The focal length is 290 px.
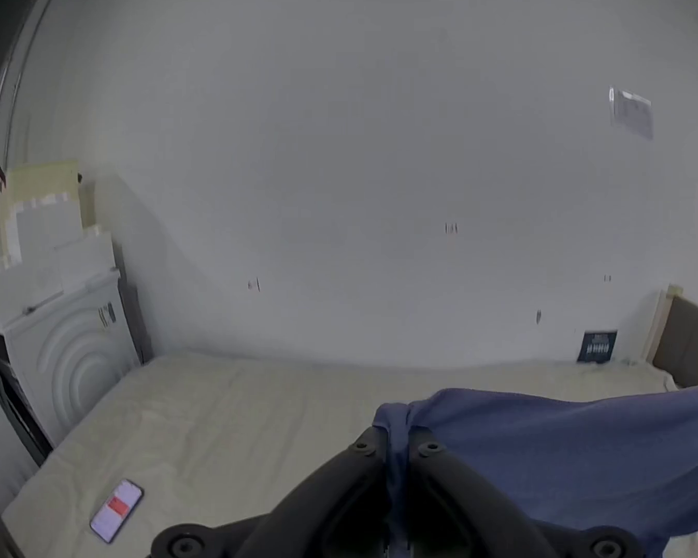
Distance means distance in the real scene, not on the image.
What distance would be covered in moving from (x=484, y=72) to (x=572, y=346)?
1.01m

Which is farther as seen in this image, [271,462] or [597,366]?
[597,366]

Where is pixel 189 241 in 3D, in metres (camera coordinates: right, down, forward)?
(-0.590, -0.145, 0.994)

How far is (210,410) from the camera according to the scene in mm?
730

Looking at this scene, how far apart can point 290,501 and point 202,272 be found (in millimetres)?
1099

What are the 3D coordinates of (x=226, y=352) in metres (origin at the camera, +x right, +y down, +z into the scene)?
(-0.499, 0.280, 1.099)

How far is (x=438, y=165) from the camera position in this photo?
2.593 feet

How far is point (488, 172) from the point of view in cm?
76.7

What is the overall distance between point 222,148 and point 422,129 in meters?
0.64

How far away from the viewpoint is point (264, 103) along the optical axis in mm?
816

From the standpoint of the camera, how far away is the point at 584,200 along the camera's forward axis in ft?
2.37

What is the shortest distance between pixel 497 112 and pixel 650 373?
108.4 cm

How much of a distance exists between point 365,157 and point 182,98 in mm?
734

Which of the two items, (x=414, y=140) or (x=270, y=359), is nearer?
(x=414, y=140)

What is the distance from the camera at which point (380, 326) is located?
3.144 feet

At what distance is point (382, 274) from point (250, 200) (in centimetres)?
49.3

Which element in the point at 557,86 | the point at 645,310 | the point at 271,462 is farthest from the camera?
the point at 645,310

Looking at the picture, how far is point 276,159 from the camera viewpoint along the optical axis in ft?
2.83

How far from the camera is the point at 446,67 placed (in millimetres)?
697

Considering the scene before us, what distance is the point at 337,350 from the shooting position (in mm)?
1010

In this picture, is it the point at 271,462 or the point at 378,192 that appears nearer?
the point at 271,462

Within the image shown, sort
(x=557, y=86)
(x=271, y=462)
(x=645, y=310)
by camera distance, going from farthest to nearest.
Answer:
(x=645, y=310)
(x=557, y=86)
(x=271, y=462)

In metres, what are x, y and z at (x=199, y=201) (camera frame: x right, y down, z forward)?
(-0.531, -0.275, 0.944)
